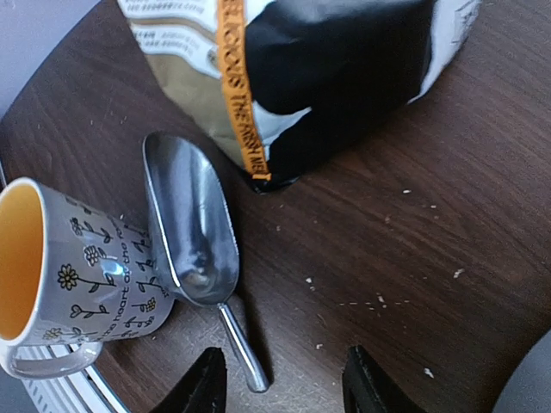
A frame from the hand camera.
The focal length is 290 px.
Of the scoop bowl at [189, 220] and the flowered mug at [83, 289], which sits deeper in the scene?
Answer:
The scoop bowl
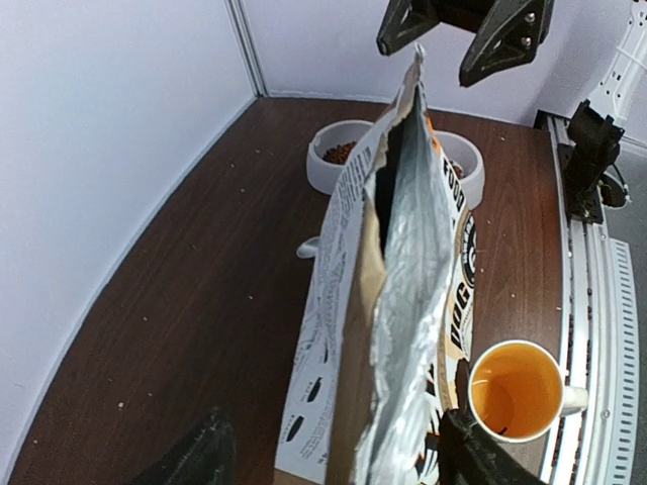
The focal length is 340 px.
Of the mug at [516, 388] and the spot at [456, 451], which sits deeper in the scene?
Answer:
The mug at [516, 388]
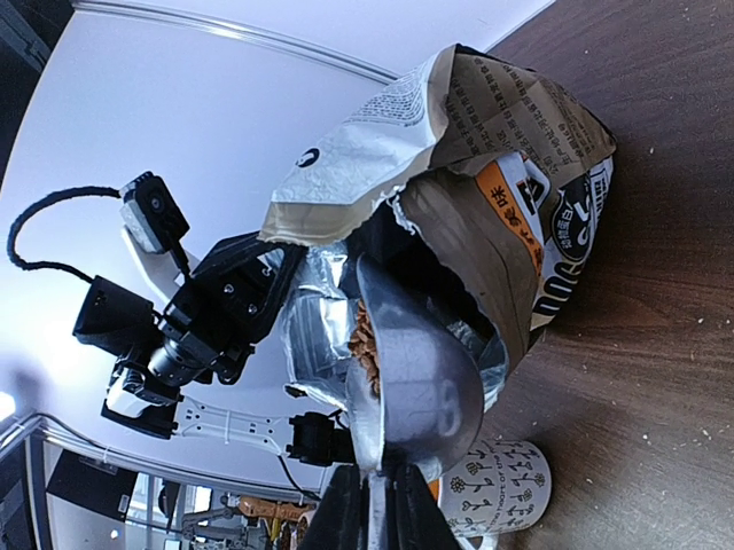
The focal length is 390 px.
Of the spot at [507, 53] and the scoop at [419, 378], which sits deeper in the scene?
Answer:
The spot at [507, 53]
